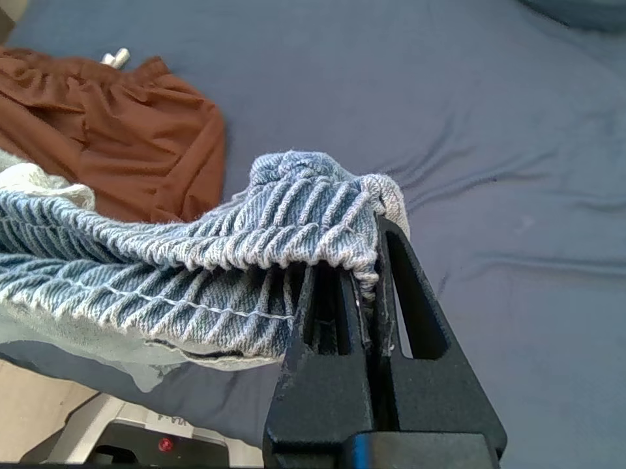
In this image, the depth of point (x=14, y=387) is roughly 47.6 inches.
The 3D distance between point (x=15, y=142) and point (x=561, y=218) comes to 35.0 inches.
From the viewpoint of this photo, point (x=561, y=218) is 27.0 inches away.
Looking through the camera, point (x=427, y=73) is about 30.5 inches away.
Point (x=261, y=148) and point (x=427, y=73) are 13.6 inches apart.
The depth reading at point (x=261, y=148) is 27.7 inches.
